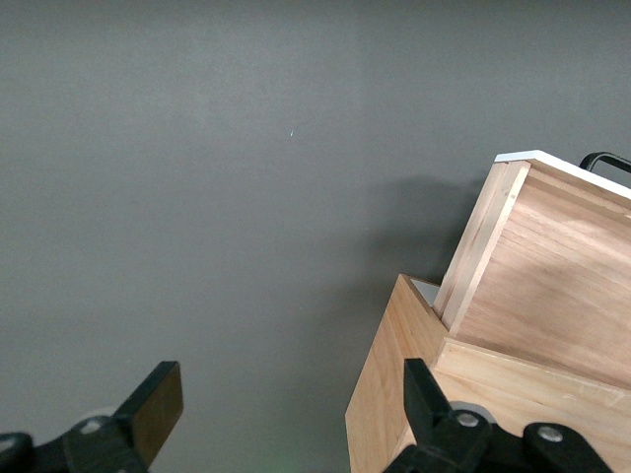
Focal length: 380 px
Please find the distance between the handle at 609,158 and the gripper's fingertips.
415 mm
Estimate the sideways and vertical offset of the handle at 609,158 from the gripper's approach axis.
right 312 mm, up 127 mm
